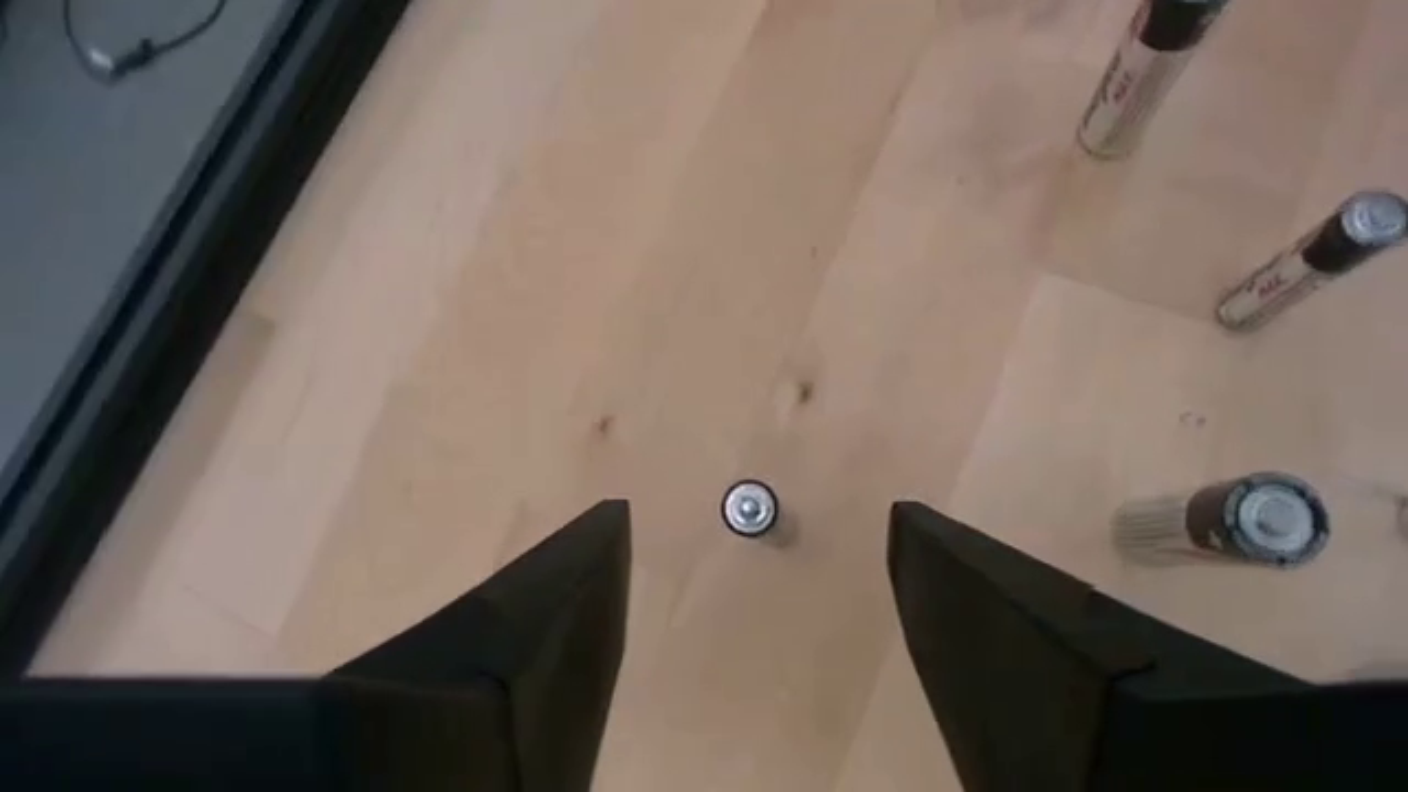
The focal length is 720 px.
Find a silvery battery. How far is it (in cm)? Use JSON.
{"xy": [1255, 520], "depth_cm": 10.6}
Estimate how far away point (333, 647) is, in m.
0.183
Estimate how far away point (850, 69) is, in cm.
19.3
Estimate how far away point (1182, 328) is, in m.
0.162
